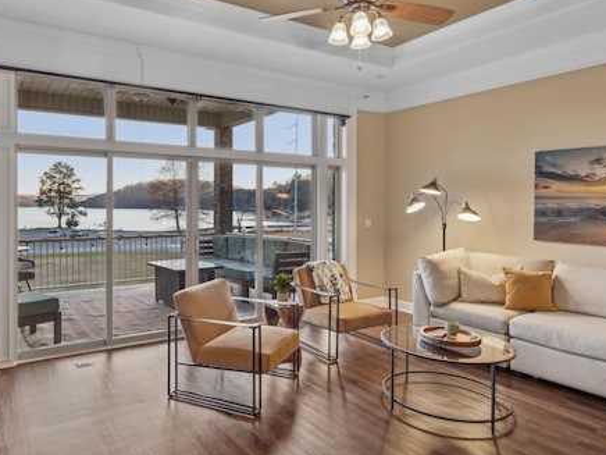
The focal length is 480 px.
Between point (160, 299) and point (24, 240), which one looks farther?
point (160, 299)

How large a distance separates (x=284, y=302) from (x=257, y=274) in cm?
144

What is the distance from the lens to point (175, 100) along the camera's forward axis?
16.8 ft

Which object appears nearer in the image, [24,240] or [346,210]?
[24,240]

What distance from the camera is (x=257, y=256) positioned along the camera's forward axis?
5891mm

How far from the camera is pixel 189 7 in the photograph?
406 centimetres

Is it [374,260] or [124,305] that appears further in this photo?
[374,260]

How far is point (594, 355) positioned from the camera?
382 centimetres

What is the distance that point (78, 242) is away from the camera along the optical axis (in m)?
4.56

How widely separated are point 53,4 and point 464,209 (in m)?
4.37

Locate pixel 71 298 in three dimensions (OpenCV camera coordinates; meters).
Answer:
(-2.32, 0.71, 4.58)

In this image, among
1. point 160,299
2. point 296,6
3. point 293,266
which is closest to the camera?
point 296,6

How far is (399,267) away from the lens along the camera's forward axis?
6709 mm

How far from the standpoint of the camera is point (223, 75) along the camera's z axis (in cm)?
528

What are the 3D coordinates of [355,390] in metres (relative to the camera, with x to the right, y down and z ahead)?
(0.40, 1.29, 3.85)

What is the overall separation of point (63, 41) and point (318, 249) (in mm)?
3784

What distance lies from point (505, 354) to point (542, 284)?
140cm

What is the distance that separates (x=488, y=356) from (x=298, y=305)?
1660 mm

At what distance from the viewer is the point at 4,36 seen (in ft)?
12.8

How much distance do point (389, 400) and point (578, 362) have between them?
1.49 metres

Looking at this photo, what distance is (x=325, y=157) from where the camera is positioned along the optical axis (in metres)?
6.40

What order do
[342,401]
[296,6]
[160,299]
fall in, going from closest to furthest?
[342,401] → [296,6] → [160,299]

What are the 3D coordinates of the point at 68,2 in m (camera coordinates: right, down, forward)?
(-1.83, -1.76, 3.63)
